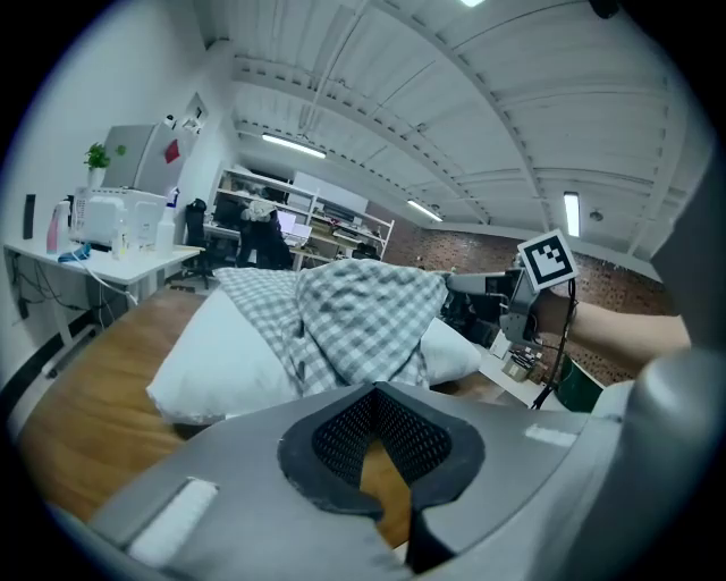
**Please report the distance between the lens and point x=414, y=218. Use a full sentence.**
Along the camera's viewing axis, point x=414, y=218 is 473.5 centimeters out.

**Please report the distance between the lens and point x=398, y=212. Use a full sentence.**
Along the camera's viewing axis, point x=398, y=212 is 448.9 centimeters out.

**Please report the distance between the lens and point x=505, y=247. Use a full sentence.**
Along the camera's viewing axis, point x=505, y=247 is 302.9 centimeters out.

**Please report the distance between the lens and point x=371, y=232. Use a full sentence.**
Along the camera's viewing axis, point x=371, y=232 is 404.5 centimeters out.

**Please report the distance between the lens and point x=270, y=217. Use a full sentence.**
Along the camera's viewing axis, point x=270, y=217 is 160.9 centimeters out.

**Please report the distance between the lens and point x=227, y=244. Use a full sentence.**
Along the camera's viewing axis, point x=227, y=244 is 252.2 centimeters out.

